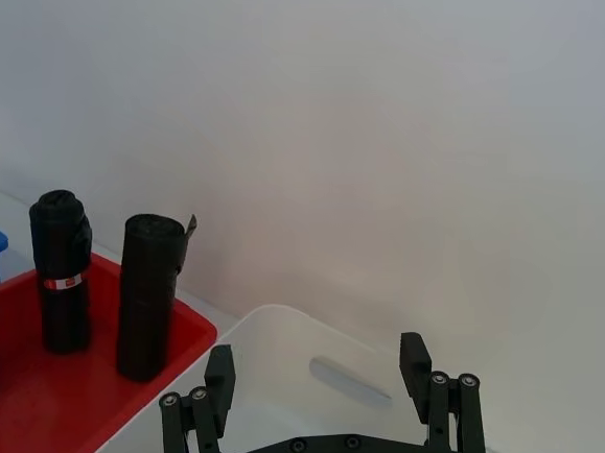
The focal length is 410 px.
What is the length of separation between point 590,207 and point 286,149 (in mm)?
251

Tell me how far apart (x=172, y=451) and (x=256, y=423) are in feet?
0.91

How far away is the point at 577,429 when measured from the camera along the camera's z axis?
14.75 inches

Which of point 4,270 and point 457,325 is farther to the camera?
point 4,270

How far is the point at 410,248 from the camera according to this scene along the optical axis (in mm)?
374

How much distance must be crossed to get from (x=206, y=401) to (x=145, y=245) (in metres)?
0.20

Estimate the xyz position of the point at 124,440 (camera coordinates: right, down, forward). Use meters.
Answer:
(-0.102, 0.123, 0.236)

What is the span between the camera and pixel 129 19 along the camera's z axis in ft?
1.30

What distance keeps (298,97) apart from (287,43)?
0.148 ft

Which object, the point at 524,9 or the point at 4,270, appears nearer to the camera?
the point at 524,9

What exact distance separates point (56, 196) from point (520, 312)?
0.40m

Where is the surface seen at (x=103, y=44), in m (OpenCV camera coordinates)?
(-0.204, -0.187, 0.420)

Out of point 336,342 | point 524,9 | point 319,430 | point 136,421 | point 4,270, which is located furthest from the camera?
point 4,270

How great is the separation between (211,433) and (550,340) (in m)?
0.33

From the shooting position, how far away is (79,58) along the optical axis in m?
0.44

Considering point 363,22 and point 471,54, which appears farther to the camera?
point 363,22

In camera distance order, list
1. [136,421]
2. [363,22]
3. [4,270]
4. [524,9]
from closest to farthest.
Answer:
[136,421] → [524,9] → [363,22] → [4,270]

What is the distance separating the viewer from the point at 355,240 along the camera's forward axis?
392 millimetres

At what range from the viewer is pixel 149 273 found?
32.4 cm

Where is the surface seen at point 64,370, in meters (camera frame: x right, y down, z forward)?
(-0.217, 0.131, 0.374)

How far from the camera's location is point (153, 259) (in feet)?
1.04

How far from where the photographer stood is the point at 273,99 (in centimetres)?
37.1

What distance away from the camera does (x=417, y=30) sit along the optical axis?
11.97 inches
